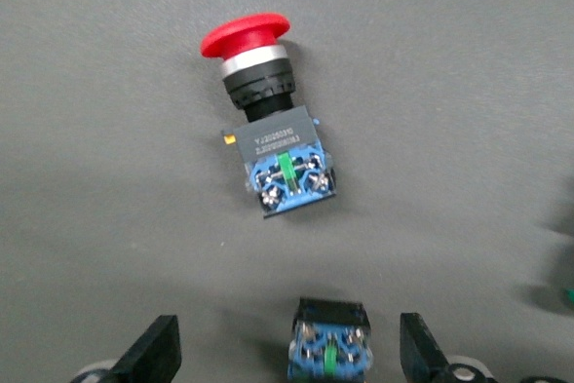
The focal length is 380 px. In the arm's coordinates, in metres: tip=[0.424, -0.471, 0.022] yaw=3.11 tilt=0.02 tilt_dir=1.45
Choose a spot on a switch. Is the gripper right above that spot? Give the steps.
Switch: at (330, 353)
Going straight down, the gripper lands at: (291, 333)
Gap right in the picture ~ 0.017 m
Gap up in the picture ~ -0.006 m
Picture right, in the arm's axes = (cos(yaw), sin(yaw)) = (cos(3.11), sin(3.11)) = (-1.000, 0.032)
Picture up, in the arm's axes = (-sin(yaw), cos(yaw)) = (-0.032, -1.000)
Move = gap right * picture right + gap up * picture up = 0.017 * (-1.000, 0.032) + (-0.006) * (-0.032, -1.000) = (-0.017, 0.007) m
Goal = tip + move = (0.424, -0.471) + (-0.017, 0.007) = (0.407, -0.464) m
Distance to move = sqrt((-0.017)**2 + 0.007**2) = 0.018 m
Lined up (within 0.02 m)? 0.018 < 0.02, so yes
